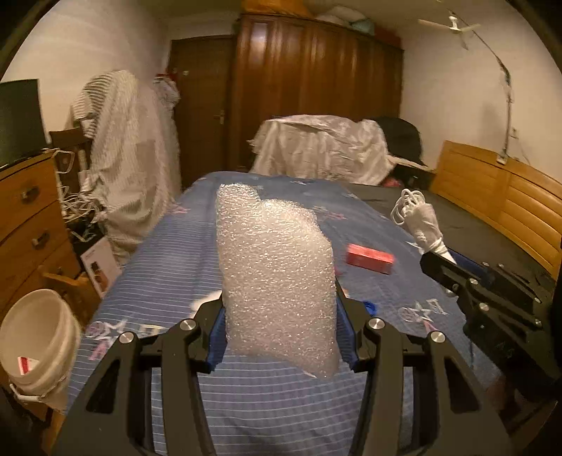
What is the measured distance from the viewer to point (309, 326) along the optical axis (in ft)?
0.303

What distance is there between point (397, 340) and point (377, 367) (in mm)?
17

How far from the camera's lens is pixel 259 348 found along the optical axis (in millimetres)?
89

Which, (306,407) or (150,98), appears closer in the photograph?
(306,407)

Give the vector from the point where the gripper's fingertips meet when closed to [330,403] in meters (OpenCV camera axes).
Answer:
(0.060, 0.184, 0.076)

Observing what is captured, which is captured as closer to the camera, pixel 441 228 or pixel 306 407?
pixel 306 407

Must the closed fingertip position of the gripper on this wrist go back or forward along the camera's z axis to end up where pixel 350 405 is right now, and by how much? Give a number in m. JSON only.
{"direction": "forward", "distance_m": 0.073}

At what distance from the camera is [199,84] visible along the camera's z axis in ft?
6.412

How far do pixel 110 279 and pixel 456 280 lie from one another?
4.187 feet

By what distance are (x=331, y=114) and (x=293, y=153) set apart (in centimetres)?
80.7

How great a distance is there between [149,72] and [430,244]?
271.9cm

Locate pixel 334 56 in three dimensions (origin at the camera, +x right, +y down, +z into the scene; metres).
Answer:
(0.531, -1.833, 1.627)

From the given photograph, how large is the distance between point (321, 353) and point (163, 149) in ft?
6.191

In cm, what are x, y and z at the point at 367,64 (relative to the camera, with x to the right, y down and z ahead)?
(91.1, -184.5, 167.8)

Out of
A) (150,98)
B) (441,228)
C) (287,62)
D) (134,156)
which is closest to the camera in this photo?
(441,228)

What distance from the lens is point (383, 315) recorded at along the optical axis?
36.2 cm

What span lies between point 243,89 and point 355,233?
181.9 cm

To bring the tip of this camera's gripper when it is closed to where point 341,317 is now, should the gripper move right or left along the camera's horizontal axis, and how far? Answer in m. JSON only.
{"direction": "right", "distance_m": 0.026}

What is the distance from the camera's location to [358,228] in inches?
29.08

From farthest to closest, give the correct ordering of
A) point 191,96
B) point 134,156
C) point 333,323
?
point 191,96, point 134,156, point 333,323

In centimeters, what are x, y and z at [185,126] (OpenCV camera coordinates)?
(-116.5, -127.3, 214.7)

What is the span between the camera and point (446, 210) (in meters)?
1.114

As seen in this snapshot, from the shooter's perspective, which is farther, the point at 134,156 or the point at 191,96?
the point at 191,96

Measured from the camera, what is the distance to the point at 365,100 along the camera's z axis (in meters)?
1.873

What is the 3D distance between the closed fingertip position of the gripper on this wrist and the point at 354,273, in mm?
404

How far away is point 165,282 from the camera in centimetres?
37.1

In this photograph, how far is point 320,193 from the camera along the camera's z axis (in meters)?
1.071
